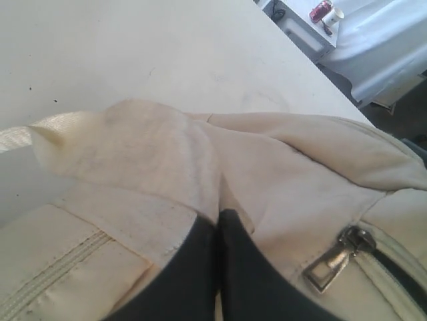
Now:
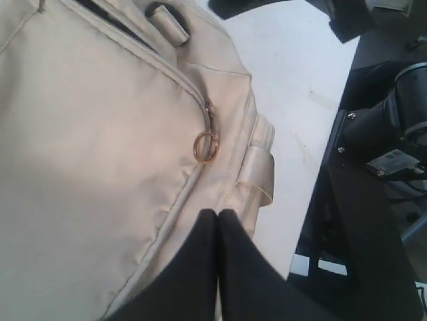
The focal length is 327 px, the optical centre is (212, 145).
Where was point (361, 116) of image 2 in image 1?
out of view
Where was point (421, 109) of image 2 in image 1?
out of view
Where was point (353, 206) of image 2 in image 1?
out of view
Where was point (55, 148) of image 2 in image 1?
out of view
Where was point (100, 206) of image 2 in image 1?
out of view
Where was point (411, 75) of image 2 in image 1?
out of view
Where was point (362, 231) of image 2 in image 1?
out of view
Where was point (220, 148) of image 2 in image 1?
out of view
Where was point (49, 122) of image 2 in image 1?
out of view
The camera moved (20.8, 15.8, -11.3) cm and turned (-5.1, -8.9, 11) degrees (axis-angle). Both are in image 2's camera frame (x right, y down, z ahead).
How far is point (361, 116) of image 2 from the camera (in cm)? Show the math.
Same point in image 1: out of view, so can't triangulate
Depth by eye: about 50.7 cm
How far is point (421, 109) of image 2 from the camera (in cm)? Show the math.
Same point in image 1: out of view, so can't triangulate
Depth by eye: about 40.5 cm
